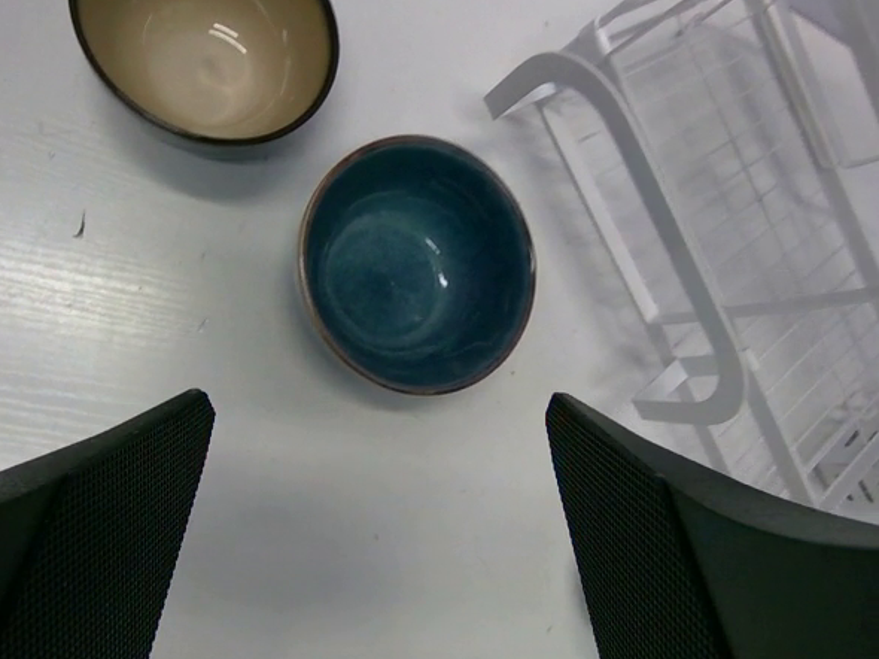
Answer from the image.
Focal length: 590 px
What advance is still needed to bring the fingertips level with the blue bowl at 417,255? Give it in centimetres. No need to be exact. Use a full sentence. Only counting the approach direction, the blue bowl at 417,255 is forward of the fingertip plane by 20 cm.
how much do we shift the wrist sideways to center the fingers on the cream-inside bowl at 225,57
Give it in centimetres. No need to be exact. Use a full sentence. For the fingers to line up with the cream-inside bowl at 225,57, the hand should shift 10 cm left.
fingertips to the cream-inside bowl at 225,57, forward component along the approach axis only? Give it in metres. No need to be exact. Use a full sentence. Depth-wise, along the approach, the cream-inside bowl at 225,57 lies in front of the fingers by 0.25 m.
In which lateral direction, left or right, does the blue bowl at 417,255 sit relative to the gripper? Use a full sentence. For alignment with the blue bowl at 417,255, the direction of travel is right.
